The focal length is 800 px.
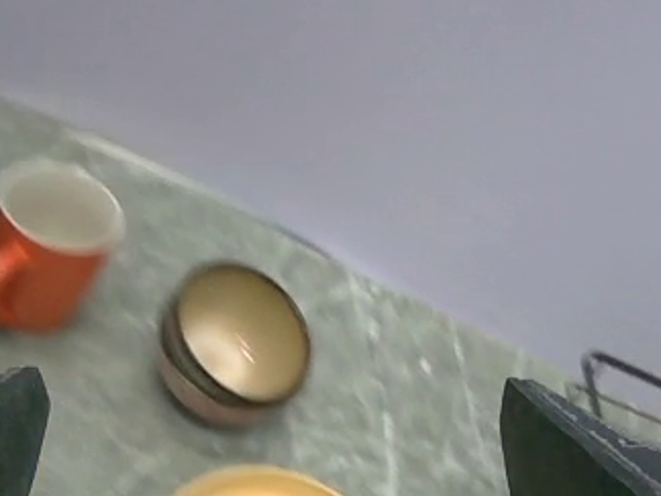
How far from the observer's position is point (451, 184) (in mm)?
761

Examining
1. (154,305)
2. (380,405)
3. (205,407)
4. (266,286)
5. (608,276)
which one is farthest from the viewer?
(608,276)

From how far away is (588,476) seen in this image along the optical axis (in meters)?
0.104

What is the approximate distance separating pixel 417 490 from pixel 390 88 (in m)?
0.344

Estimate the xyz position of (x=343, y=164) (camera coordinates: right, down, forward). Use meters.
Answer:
(0.012, -0.078, 0.761)

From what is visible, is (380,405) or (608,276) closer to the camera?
(380,405)

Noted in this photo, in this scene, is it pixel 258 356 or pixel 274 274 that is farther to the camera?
pixel 274 274

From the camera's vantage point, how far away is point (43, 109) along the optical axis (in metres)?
0.754

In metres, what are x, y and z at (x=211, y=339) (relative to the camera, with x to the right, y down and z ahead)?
(-0.091, 0.070, 0.603)

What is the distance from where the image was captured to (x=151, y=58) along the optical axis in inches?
28.12

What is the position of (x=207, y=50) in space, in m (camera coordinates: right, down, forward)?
(-0.108, -0.172, 0.706)

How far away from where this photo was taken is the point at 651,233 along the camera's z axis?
772 mm

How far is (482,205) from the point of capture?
0.772 meters

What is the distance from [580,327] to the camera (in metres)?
0.845

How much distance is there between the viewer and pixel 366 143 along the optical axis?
745 mm

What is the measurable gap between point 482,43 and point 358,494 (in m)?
0.381

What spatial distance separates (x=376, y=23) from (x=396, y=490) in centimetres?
38.4

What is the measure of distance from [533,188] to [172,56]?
0.351 m

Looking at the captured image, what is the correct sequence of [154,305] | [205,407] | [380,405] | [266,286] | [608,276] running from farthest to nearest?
[608,276], [380,405], [154,305], [266,286], [205,407]

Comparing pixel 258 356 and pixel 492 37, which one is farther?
pixel 492 37

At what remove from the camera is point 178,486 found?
535 mm

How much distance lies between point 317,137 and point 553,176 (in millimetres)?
221

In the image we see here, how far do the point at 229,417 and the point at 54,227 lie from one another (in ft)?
0.578
